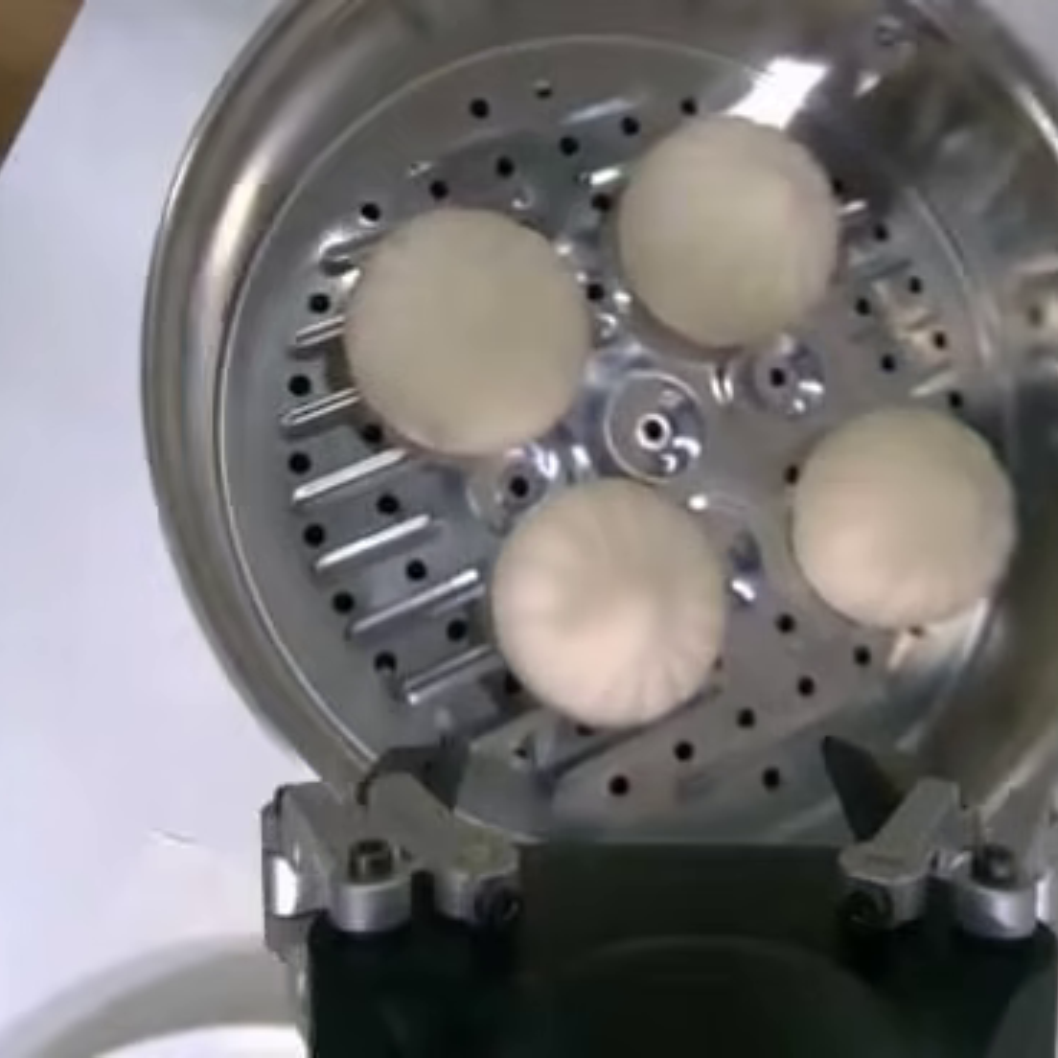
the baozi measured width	6.8 centimeters
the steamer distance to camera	25.2 centimeters
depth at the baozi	26.8 centimeters
